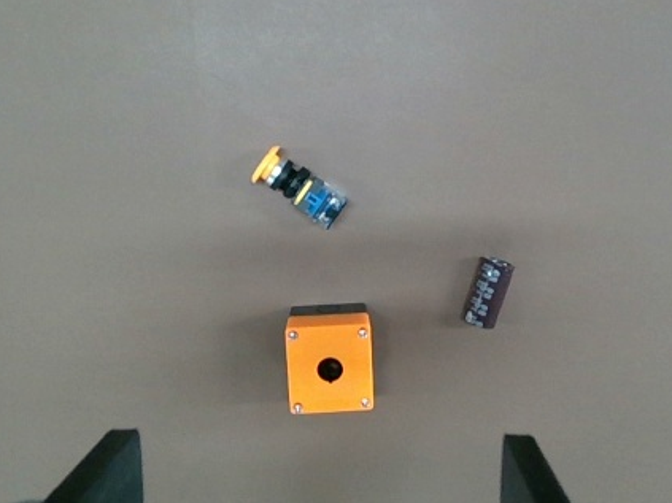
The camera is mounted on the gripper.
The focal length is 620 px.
Estimate how far from the lens the orange box at [329, 357] is. Use cm. Round it. Tell me briefly.

I'd estimate 53cm.

need distance the orange box at [329, 357] to the spot at [199, 453]
Use cm. Round it. Tell me briefly.

I get 18cm.

Find the depth of the spot at [112, 399]. Use cm. Round it. Tell me briefly.

That's 60cm.

Please tell me the depth of the spot at [418, 122] as seen from the camera. Use cm. Round it. Tell me briefly.

Close to 54cm.

From this vantage point, how far off is the spot at [540, 253]? Use cm. Round it. Tell me briefly.

Approximately 57cm.

What's the range from the camera to the spot at [199, 453]? Use cm. Round it. Tell me briefly.

It's about 61cm away.

How far would I have to move to get from the spot at [167, 261] to the spot at [418, 122] in a straight line? Use cm. Round it. Tell me briefly.

It's about 26cm.

